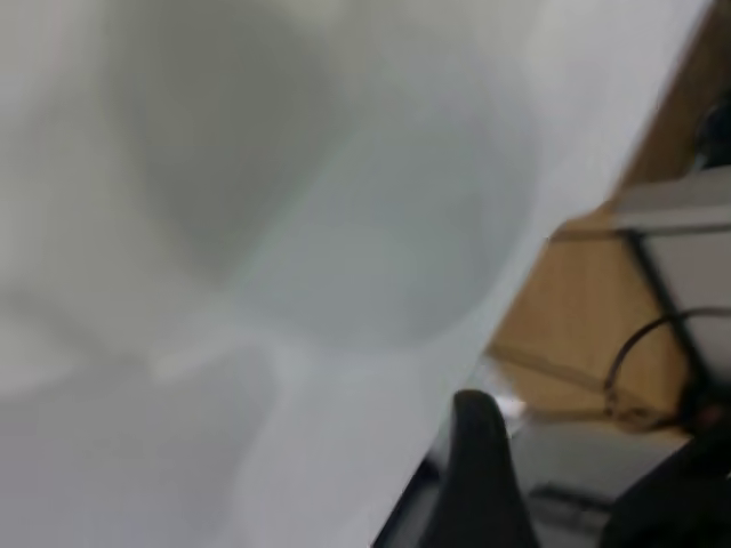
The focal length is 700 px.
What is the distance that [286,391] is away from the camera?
24.1cm

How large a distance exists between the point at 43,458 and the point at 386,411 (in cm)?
13.0

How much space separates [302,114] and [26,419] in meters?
0.131

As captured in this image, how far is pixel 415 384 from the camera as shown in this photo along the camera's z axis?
29.0 centimetres

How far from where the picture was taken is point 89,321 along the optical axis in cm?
19.5

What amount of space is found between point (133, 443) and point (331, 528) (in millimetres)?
86

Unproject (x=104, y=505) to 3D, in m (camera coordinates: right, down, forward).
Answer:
(-0.075, 0.062, 0.197)

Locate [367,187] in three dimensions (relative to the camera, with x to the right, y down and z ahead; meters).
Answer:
(-0.002, -0.037, 0.269)

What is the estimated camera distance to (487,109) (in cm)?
32.4

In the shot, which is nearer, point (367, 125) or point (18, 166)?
point (18, 166)

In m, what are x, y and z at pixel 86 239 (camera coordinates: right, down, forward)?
(-0.079, -0.012, 0.194)

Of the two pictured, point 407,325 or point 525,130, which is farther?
point 525,130

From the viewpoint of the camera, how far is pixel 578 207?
15.07 inches

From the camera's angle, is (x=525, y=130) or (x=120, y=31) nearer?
(x=120, y=31)

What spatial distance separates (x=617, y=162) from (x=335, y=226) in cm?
22.7

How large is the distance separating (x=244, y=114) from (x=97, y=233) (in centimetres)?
6.4

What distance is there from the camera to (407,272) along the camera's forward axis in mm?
285

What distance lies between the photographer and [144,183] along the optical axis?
20.6 centimetres

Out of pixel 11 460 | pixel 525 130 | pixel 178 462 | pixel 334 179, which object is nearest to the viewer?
pixel 11 460

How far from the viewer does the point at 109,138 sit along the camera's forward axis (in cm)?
19.9

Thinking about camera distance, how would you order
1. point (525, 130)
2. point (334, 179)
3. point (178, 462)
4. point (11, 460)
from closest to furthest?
point (11, 460), point (178, 462), point (334, 179), point (525, 130)

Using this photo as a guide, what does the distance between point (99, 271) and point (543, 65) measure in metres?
0.253

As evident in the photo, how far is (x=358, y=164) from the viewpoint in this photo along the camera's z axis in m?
0.266
